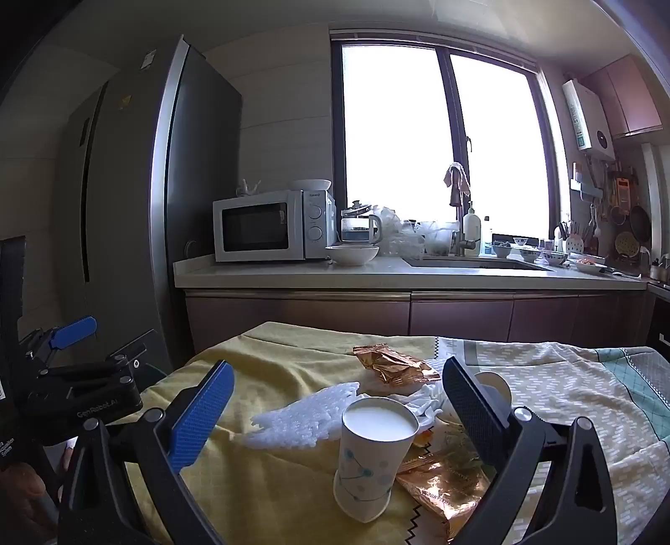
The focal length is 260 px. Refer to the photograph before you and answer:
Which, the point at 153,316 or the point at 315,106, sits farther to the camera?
the point at 315,106

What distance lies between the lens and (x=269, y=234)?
87.9cm

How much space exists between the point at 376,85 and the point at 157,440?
163.0 cm

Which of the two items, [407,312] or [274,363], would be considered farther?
[407,312]

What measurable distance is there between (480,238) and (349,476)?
4.024 ft

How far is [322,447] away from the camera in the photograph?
217 mm

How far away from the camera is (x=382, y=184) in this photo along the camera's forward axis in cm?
124.9

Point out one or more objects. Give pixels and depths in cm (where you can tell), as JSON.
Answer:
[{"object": "white microwave", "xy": [272, 226], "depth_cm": 86.9}, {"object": "gold foil wrapper", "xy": [444, 491], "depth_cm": 14.5}, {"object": "sink", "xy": [473, 263]}, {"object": "kitchen counter", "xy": [377, 274], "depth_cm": 67.6}, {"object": "white bowl", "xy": [352, 253], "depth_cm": 81.3}, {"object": "paper cup", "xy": [374, 455], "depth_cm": 13.4}]

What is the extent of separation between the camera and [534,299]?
636 mm

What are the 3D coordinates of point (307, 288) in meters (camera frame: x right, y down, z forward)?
(-0.078, -0.007, 0.704)

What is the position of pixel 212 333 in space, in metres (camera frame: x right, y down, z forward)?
(-0.409, 0.140, 0.772)

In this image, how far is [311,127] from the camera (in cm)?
110.8

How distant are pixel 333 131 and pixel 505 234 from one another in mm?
1060

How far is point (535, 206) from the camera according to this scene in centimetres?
117.4

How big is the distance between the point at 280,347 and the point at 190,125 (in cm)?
90.2

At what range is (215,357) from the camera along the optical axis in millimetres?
380

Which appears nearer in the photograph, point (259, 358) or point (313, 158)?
point (259, 358)

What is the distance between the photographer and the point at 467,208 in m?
1.12
